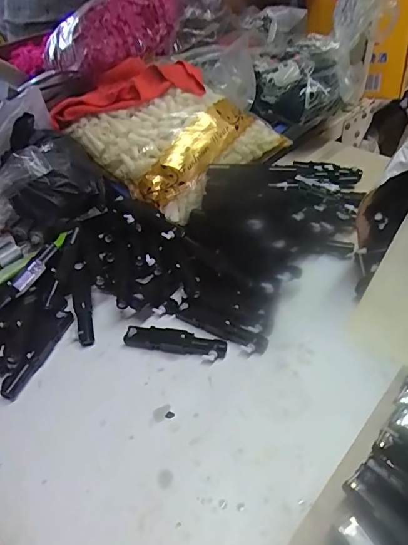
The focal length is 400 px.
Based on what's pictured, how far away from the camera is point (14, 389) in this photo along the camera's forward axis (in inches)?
17.39

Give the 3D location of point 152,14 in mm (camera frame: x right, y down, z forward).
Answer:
(-92, -462, 723)

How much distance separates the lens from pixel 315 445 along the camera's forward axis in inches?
15.29

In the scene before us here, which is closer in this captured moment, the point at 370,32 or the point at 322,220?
the point at 322,220

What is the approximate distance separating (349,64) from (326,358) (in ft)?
1.87

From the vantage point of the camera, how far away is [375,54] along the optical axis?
2.851 feet

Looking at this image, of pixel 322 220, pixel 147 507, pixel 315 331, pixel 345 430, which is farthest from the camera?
pixel 322 220

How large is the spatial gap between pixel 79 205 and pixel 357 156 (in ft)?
1.75

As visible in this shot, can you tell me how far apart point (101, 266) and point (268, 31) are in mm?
552

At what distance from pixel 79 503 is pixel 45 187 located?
363 mm

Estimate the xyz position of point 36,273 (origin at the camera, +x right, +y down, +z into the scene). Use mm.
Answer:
(-212, 1, 512)

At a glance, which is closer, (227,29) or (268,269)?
(268,269)

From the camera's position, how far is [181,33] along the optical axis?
656 mm

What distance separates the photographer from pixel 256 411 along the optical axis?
16.52 inches

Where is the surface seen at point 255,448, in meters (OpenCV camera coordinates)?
(0.050, 0.171, 0.392)

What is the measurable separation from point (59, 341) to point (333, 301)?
34.6 cm

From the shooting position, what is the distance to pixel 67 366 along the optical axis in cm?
47.3

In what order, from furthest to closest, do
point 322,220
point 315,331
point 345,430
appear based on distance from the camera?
1. point 322,220
2. point 315,331
3. point 345,430

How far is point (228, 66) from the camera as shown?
626 millimetres

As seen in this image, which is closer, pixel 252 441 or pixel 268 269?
pixel 252 441

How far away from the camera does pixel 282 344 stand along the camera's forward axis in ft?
1.55

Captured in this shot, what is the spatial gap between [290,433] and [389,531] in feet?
0.38

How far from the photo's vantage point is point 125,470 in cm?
38.2
